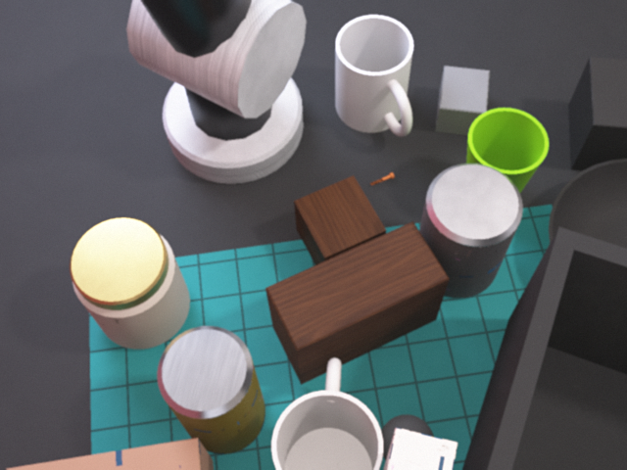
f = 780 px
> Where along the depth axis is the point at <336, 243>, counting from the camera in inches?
Around 25.7 in.
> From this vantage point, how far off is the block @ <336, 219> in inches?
Roughly 26.1 in.
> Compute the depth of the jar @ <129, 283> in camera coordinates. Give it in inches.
23.2 in, roughly.
